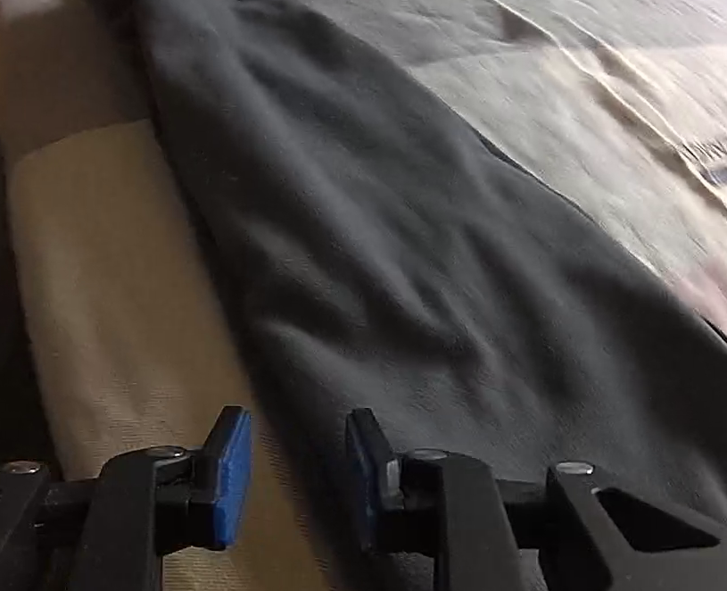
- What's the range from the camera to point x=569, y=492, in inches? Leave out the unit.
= 3.4
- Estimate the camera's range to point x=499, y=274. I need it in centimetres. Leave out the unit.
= 24.0
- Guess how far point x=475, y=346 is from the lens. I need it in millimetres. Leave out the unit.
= 218
